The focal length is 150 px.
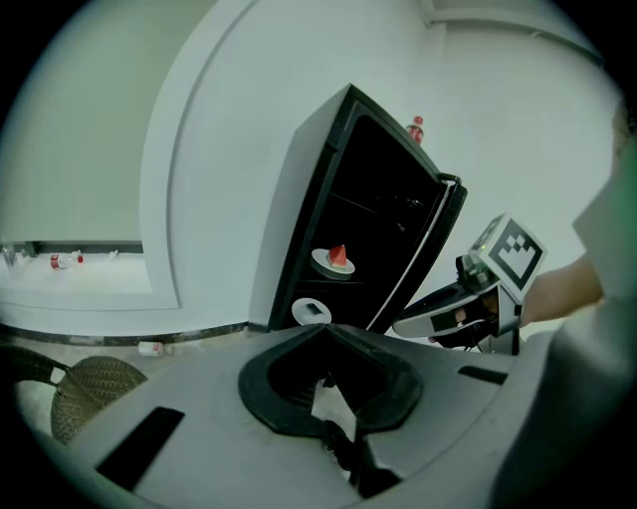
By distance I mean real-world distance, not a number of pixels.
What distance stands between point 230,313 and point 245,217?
507 millimetres

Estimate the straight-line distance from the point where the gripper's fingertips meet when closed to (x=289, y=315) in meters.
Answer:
0.436

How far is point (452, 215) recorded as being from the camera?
1.072 ft

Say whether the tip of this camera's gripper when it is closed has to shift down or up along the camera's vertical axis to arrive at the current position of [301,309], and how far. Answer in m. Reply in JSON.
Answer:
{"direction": "down", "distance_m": 0.153}

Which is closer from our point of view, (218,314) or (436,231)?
(436,231)

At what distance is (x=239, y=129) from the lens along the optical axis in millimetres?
342

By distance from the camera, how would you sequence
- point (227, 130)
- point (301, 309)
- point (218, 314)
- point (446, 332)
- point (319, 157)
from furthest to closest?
point (218, 314) > point (301, 309) > point (227, 130) > point (319, 157) > point (446, 332)

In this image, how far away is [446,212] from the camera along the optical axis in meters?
0.332

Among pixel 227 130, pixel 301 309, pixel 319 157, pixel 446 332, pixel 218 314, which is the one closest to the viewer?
pixel 446 332

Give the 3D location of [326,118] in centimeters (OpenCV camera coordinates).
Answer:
(0.9, -21.3, 19.0)

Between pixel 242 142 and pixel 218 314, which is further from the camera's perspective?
pixel 218 314

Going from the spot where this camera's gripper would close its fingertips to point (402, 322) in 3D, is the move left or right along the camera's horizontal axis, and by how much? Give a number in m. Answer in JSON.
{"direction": "right", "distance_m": 0.089}

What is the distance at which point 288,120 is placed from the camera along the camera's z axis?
39.7cm

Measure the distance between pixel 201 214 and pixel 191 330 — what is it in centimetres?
60.8

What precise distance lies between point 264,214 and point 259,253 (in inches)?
6.38

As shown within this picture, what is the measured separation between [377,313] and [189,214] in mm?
723

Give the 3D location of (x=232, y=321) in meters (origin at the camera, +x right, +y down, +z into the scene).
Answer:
(-0.479, 0.370, 0.699)

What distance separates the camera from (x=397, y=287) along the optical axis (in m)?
0.456

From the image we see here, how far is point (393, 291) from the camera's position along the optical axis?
46.6cm

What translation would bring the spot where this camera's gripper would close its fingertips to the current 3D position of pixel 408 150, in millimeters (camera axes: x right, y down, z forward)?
(165, -258, 130)

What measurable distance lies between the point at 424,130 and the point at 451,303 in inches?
39.29

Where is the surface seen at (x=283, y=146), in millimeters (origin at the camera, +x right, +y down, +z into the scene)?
(-127, -357, 432)

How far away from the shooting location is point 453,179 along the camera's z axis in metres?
0.299

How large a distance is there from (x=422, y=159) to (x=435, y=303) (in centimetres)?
30.3

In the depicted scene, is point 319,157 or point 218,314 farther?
point 218,314

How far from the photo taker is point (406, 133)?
0.722 feet

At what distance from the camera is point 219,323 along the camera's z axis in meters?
0.659
